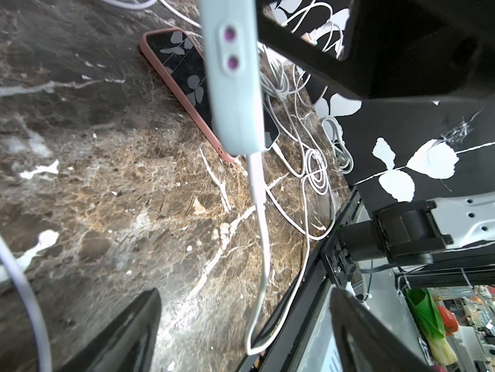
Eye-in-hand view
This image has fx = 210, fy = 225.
Give the straight-line distance between the phone @ (172, 53) and the tool tip.
roughly 23.0 cm
